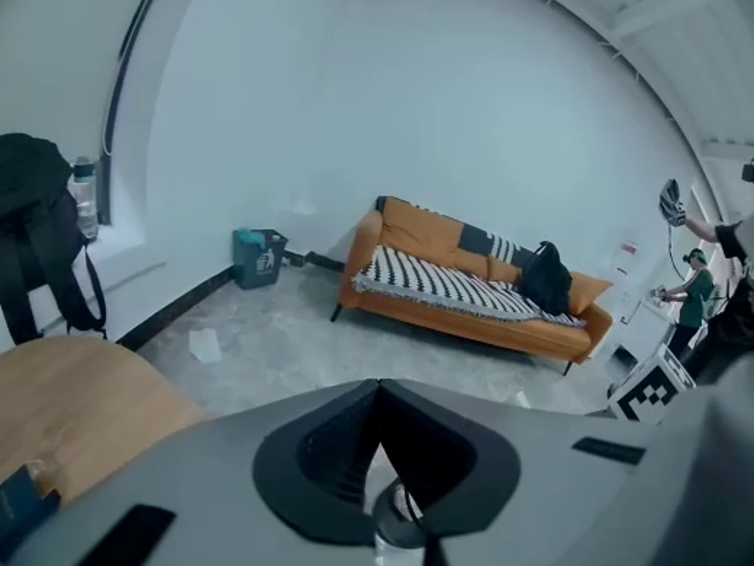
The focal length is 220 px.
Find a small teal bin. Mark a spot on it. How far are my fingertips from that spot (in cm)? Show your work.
Where the fingertips would meet: at (391, 374), depth ~ 11.0 cm
Small teal bin: at (257, 256), depth ~ 101.9 cm
Forward = object depth - fingertip depth = 101.9 - 11.0 = 90.9 cm
Right of the fingertips ~ -60.5 cm
Down from the fingertips ~ -14.2 cm
Straight-line distance = sqrt(forward**2 + right**2 + down**2) = sqrt(90.9**2 + (-60.5)**2 + (-14.2)**2) = 110.1 cm
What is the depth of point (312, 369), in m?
0.784
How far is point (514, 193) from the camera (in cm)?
134.1
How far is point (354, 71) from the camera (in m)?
1.084
